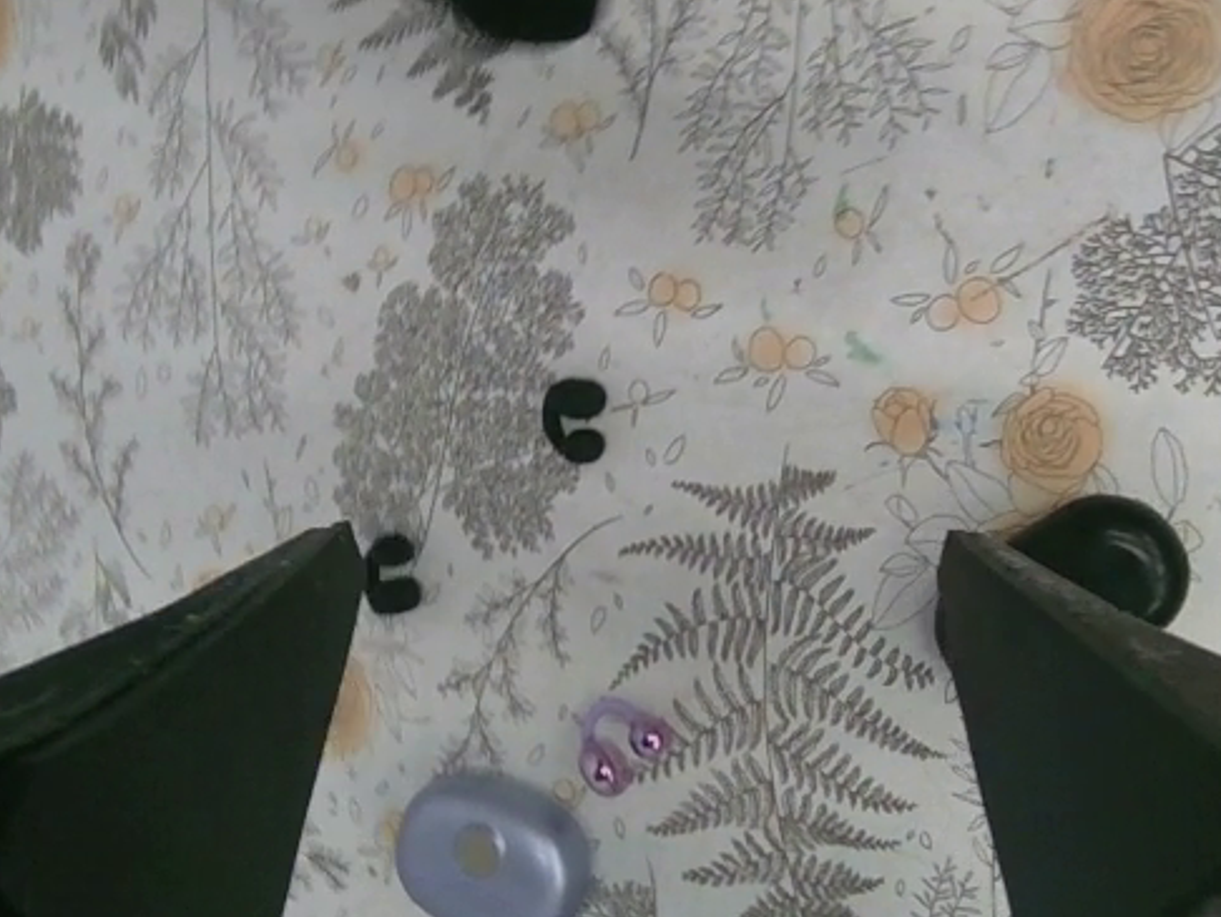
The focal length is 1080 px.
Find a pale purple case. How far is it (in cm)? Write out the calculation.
Position in the image: (488, 837)
Edges: (403, 821), (585, 894)
Size in the image = sqrt((585 - 403)^2 + (894 - 821)^2) = 196 px
Actual size ≈ 6.2 cm
Depth = focal length * actual size / size in the image = 1080 * 6.2 / 196 = 34.2 cm
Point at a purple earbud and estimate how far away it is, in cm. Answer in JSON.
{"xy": [606, 775], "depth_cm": 33.2}
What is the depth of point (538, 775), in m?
0.35
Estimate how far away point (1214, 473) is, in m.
0.28
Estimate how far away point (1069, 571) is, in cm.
27.6
